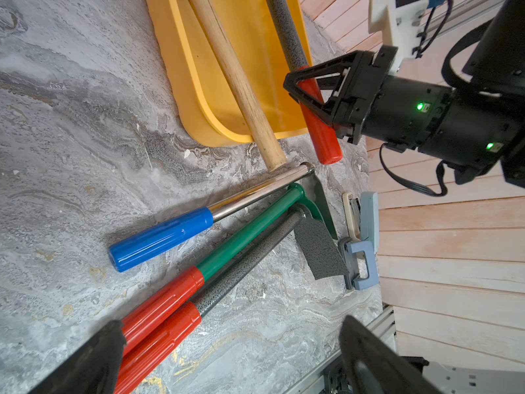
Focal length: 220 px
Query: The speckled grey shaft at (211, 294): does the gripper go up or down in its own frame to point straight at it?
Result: Down.
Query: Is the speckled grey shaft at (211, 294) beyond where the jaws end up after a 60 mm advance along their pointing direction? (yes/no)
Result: Yes.
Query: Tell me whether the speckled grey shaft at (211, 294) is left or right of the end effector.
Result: Left.
